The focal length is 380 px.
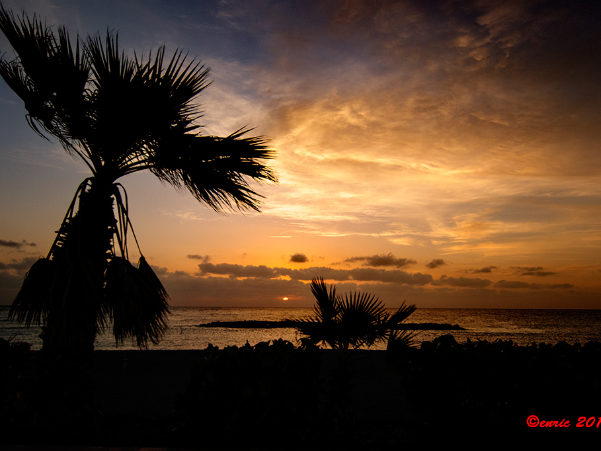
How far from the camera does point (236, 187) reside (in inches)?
238

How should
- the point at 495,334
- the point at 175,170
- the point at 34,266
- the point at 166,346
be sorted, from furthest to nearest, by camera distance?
the point at 495,334, the point at 166,346, the point at 175,170, the point at 34,266

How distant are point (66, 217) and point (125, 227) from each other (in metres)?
0.78

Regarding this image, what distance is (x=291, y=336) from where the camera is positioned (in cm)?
3681

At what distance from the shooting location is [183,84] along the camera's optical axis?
213 inches

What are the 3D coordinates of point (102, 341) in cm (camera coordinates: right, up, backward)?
(-1559, -910, -2885)

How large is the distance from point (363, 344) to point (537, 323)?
71.5 meters

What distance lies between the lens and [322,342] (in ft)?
17.1

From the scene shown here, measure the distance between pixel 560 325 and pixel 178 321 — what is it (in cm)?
5832

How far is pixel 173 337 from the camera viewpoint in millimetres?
32864

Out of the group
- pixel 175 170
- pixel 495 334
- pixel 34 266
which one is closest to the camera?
pixel 34 266

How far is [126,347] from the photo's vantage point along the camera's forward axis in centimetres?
2570

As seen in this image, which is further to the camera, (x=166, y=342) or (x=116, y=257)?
(x=166, y=342)

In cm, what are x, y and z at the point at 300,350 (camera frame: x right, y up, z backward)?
(-1, -156, -469)

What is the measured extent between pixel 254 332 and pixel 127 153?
4069 centimetres

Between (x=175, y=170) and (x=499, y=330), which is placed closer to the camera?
(x=175, y=170)

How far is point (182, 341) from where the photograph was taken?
30.1m

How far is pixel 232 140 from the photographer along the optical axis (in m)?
5.79

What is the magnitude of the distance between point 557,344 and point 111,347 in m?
27.5

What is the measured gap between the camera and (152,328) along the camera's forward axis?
15.1 ft

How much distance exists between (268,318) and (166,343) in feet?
170

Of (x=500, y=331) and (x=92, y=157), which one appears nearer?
(x=92, y=157)

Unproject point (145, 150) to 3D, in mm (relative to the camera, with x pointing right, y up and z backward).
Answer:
(-2277, 1102, -5423)
